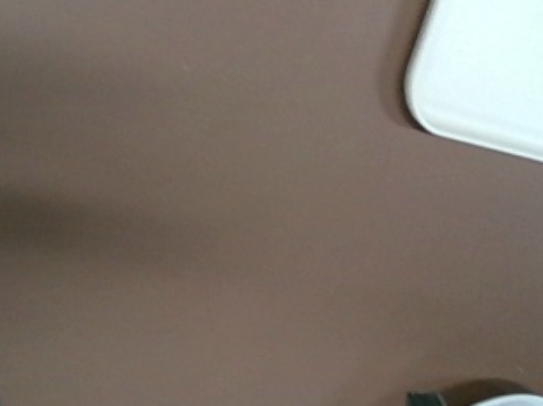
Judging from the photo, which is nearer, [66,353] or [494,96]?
[66,353]

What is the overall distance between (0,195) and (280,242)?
0.157 metres

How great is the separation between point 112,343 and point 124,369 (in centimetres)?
2.0

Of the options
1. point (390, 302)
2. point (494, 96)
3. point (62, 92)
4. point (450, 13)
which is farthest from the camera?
point (390, 302)

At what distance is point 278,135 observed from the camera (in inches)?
14.65

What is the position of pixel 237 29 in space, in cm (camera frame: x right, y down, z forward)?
(-1.7, -8.8, 33.9)

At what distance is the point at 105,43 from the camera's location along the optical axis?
0.314 m

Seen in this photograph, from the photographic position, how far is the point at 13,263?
335mm

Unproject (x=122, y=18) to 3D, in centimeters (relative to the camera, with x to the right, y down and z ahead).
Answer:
(-7.0, -8.7, 31.3)

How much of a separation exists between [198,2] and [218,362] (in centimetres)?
21.0

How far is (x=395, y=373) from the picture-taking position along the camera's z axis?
48.0cm

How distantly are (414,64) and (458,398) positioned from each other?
26.4 centimetres

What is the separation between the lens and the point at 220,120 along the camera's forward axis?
0.354 m

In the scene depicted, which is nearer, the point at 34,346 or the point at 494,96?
the point at 34,346

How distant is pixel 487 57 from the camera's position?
412 millimetres

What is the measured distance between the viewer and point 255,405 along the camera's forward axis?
0.436 meters

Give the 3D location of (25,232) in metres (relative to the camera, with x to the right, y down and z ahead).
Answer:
(-0.120, 0.014, 0.331)

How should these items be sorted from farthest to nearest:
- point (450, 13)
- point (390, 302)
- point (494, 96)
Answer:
point (390, 302)
point (494, 96)
point (450, 13)

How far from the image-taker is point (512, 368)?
21.01 inches

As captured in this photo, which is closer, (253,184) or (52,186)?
(52,186)

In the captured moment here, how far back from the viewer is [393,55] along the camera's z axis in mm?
385

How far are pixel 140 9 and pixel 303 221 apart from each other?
0.155m

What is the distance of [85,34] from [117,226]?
0.327ft
